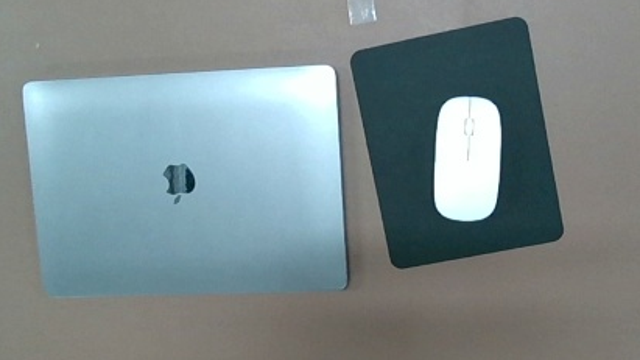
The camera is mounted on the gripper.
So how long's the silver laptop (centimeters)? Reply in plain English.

30.2 cm, roughly.

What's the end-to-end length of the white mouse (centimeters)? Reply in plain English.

11.2 cm end to end.

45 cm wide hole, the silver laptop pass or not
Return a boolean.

True

